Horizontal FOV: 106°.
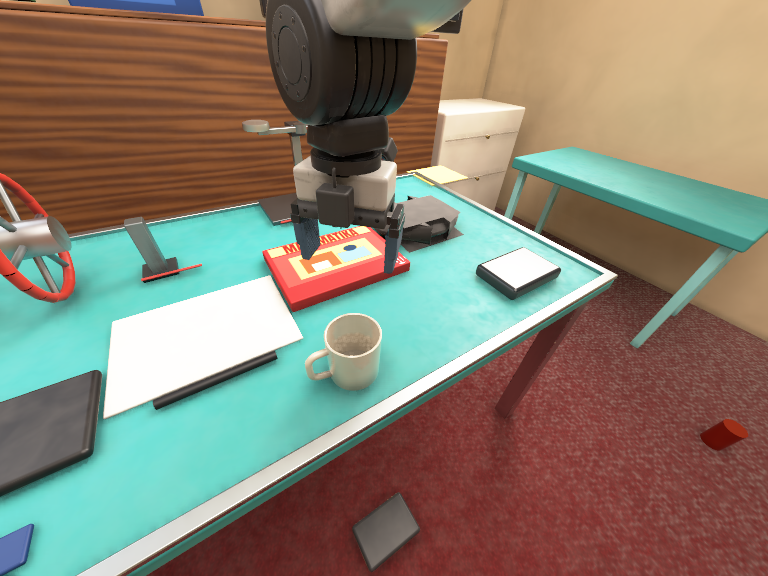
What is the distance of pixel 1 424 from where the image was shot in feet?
1.29

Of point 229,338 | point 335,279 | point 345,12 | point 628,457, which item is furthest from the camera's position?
point 628,457

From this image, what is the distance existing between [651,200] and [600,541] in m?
1.32

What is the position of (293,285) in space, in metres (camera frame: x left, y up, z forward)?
(0.195, 0.005, 0.623)

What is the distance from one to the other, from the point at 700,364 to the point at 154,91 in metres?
2.64

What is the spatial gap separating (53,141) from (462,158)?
6.463 feet

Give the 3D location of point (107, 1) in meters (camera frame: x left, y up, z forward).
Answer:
(0.995, 1.031, 1.041)

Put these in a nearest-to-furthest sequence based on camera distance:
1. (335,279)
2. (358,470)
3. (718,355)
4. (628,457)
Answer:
(335,279) < (358,470) < (628,457) < (718,355)

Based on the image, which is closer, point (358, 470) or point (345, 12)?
point (345, 12)

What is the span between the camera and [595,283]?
700 millimetres

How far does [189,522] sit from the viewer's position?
327 millimetres

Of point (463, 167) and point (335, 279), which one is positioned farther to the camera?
point (463, 167)

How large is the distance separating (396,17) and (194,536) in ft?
1.72

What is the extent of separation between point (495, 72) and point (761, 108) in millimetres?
1617

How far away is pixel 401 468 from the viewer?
103.1 cm

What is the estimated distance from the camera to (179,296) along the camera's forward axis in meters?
0.62

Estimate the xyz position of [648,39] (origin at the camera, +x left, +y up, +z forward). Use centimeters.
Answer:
(-145.7, 136.9, 159.3)

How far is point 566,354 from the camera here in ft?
4.76

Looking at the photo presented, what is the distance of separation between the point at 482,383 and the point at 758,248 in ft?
5.38

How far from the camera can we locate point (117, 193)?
1109 mm

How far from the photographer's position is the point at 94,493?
0.35 metres

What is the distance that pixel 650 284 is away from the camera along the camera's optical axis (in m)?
1.93

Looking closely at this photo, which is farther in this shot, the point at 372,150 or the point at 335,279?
the point at 335,279
